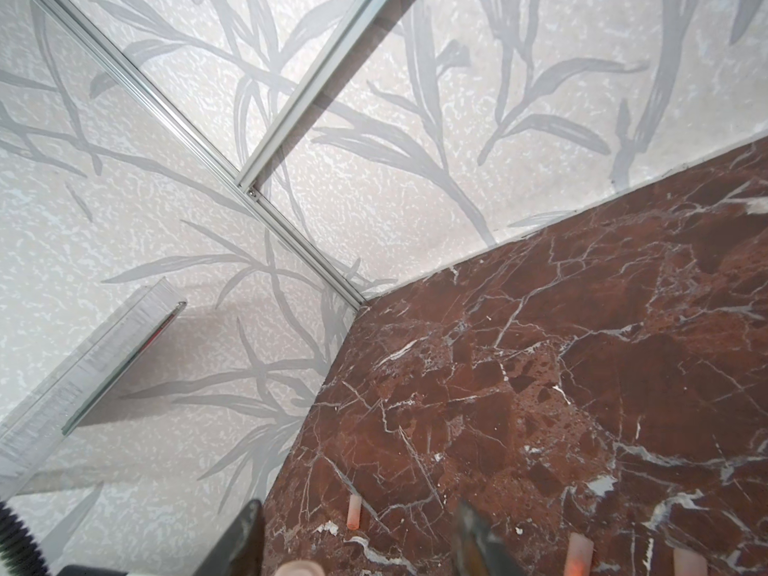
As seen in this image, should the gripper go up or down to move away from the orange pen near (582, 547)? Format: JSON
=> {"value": "up"}
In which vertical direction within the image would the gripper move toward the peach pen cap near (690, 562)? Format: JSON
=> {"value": "down"}
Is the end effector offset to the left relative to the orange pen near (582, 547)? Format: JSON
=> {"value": true}
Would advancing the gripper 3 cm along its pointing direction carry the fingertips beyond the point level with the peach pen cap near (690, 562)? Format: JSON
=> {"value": false}
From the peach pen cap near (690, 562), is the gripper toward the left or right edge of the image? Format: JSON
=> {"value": "left"}
